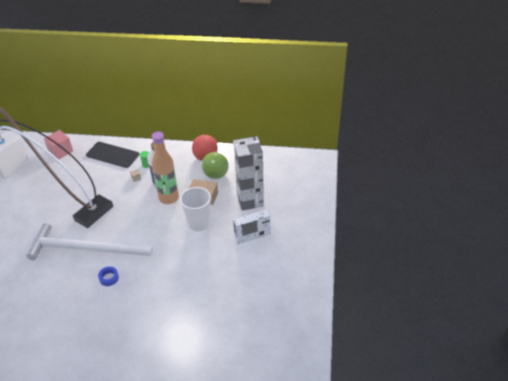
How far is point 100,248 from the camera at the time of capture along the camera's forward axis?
1.53m

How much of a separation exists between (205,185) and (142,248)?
268 millimetres

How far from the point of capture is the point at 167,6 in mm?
4036

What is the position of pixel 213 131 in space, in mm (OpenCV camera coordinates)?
(-158, -229, 2238)

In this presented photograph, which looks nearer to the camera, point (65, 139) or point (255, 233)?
point (255, 233)

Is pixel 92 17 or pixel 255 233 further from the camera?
pixel 92 17

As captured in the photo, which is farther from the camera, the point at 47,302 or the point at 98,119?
the point at 98,119

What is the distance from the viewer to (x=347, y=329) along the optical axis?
2.17m

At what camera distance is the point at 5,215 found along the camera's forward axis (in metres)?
1.66

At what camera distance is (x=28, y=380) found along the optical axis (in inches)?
50.82

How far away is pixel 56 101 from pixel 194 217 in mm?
1000

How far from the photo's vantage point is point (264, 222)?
1.54 m

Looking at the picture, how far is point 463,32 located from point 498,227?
5.490ft

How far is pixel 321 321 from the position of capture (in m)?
1.38

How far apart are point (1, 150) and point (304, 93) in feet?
3.33

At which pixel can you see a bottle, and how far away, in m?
(163, 171), 1.583 m

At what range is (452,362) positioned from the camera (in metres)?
2.06

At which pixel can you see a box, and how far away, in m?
(252, 226), 1.529 m

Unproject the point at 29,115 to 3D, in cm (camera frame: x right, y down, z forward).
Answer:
(-89.0, -29.8, 229.7)
